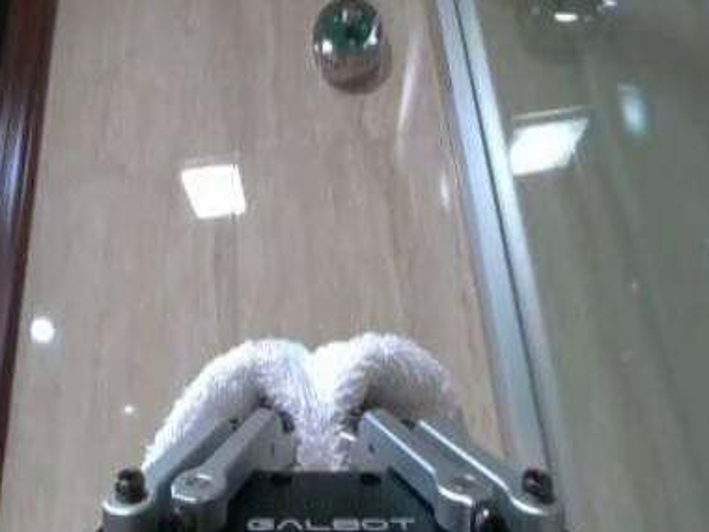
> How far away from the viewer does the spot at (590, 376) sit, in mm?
approximately 589 millimetres
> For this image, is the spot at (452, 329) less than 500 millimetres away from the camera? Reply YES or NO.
NO
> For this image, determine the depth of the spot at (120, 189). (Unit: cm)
approximately 70.3 centimetres
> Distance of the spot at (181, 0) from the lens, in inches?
approximately 31.0 inches
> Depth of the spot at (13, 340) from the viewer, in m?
approximately 0.636 metres
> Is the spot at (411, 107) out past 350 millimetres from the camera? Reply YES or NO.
YES
